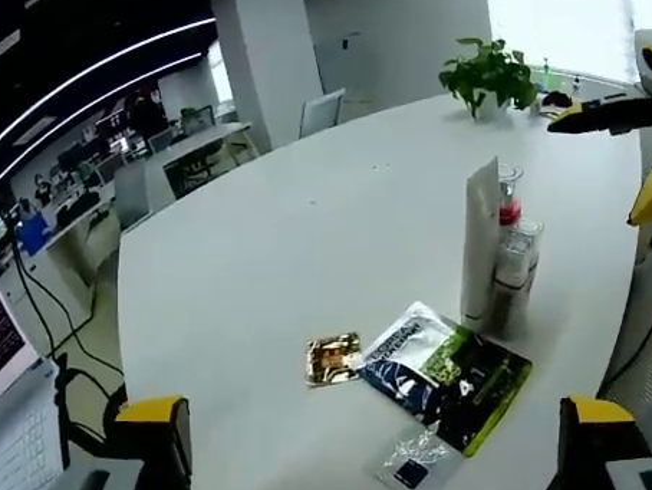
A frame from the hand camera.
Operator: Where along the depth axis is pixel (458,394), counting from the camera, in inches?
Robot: 9.4 inches
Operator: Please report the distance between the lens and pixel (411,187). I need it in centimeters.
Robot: 61.1 centimeters
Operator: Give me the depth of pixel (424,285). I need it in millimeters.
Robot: 375 millimeters
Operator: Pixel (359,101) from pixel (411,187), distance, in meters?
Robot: 3.095 meters
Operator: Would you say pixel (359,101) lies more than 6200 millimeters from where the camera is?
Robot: no
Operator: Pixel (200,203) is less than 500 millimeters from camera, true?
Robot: no
